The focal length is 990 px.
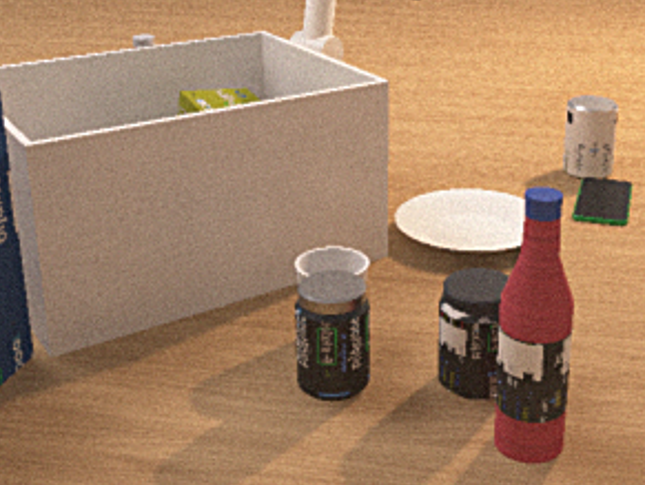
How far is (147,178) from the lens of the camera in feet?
3.268

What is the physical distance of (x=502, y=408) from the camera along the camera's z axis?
2.724 ft

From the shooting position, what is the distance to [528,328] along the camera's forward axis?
2.564 feet

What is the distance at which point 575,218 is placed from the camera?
4.188ft

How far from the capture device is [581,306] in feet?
3.514

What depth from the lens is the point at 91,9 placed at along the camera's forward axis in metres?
2.550

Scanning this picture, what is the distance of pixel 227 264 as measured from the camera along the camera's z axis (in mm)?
1082

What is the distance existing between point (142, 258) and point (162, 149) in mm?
114

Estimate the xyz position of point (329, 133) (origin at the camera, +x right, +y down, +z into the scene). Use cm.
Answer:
(0.7, -12.0, 108.9)

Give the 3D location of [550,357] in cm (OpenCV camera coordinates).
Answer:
(18.3, 9.3, 79.1)

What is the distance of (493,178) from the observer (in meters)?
1.425

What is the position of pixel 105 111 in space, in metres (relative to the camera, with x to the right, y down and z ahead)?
(-0.271, -0.165, 1.260)

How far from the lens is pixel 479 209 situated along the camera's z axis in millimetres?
1302

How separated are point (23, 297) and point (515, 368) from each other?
479 millimetres
